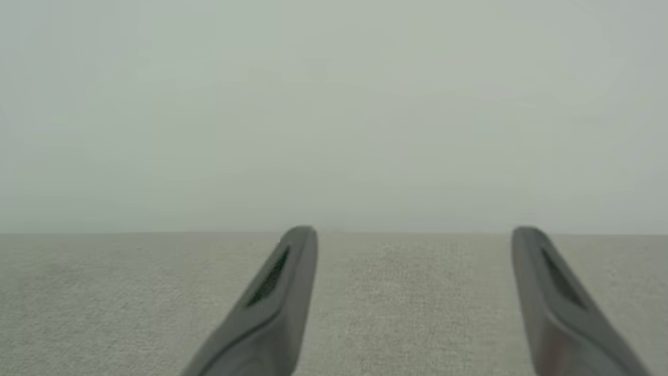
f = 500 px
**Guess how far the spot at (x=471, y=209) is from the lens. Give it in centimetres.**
Close to 64.6 centimetres.

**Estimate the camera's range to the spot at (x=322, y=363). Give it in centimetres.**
31.1 centimetres from the camera.

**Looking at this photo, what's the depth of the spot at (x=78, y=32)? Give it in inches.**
It's roughly 28.0 inches from the lens.

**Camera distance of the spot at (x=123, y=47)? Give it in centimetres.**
69.9 centimetres, roughly.

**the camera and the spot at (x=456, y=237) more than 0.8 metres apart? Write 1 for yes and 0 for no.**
0

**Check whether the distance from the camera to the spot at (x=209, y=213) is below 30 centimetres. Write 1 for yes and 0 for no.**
0

